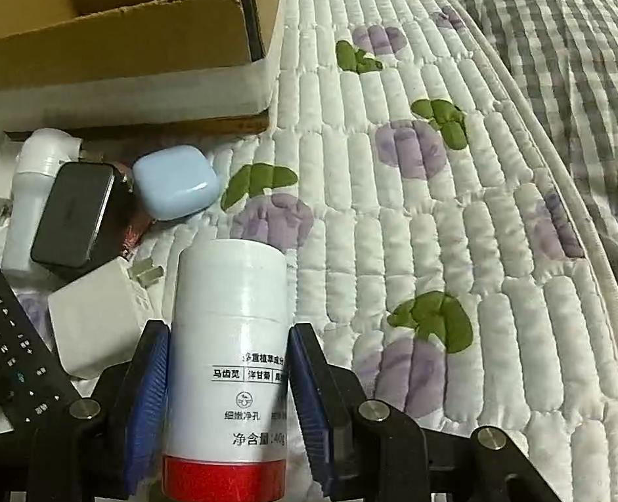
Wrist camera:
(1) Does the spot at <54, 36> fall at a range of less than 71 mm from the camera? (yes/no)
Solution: no
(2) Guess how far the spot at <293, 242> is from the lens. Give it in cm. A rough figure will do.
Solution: Roughly 21 cm.
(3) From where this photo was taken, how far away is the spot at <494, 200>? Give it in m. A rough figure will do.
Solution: It's about 0.19 m away.
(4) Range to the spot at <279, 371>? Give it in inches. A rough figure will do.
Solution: 4 in or so.
